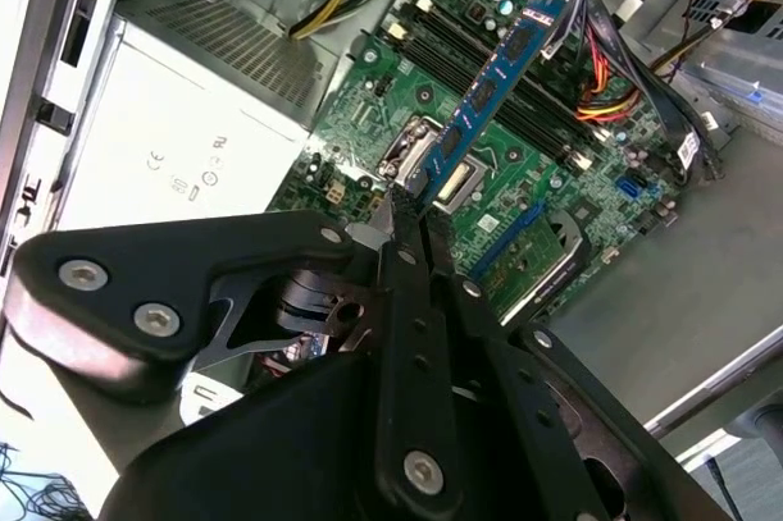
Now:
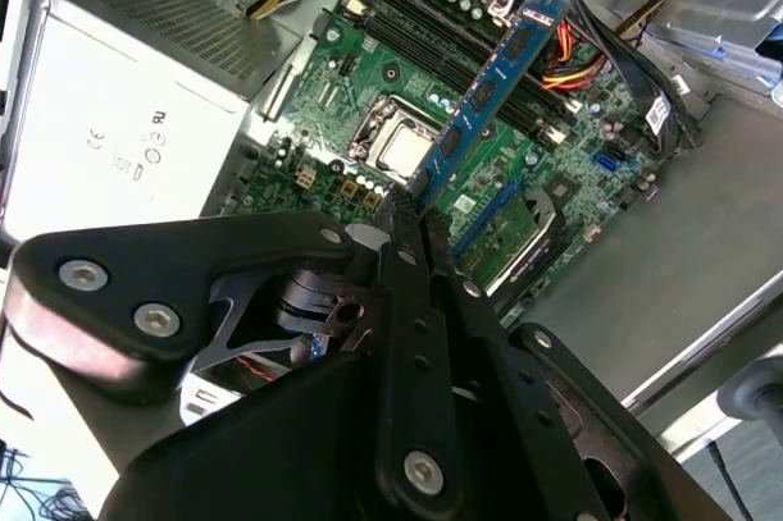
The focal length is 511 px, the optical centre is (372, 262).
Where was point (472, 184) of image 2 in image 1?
[496, 205]
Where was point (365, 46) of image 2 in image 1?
[401, 68]
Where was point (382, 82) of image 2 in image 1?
[416, 103]
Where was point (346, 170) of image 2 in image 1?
[374, 187]
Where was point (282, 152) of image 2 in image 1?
[313, 168]
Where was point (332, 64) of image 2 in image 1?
[369, 85]
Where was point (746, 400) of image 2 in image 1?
[748, 419]
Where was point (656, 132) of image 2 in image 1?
[686, 166]
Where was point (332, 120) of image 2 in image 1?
[364, 138]
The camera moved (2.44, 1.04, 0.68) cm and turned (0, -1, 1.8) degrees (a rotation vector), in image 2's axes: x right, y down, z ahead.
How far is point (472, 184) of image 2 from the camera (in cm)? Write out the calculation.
Same point in image 1: (496, 205)
Lens distortion: small
Without the rotation = (496, 205) rotated by (0, 1, -1.8) degrees = (504, 201)
Shift in x = 504 - 472 = 32 px
Pixels from centre = 504 - 372 = 132 px
Depth = (focal length * move right - pixels from centre * move ahead) / shift = (511 * 2.44 - 132 * 0.68) / 32 = (1246.84 - 89.76) / 32 = 1157.08 / 32 = 36.2 cm
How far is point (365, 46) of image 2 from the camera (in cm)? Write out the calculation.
Same point in image 1: (401, 68)
Lens distortion: small
Without the rotation = (401, 68) rotated by (0, 1, -1.8) degrees = (404, 67)
Shift in x = 404 - 365 = 39 px
Pixels from centre = 404 - 372 = 32 px
Depth = (focal length * move right - pixels from centre * move ahead) / shift = (511 * 2.44 - 32 * 0.68) / 39 = (1246.84 - 21.76) / 39 = 1225.08 / 39 = 31.4 cm
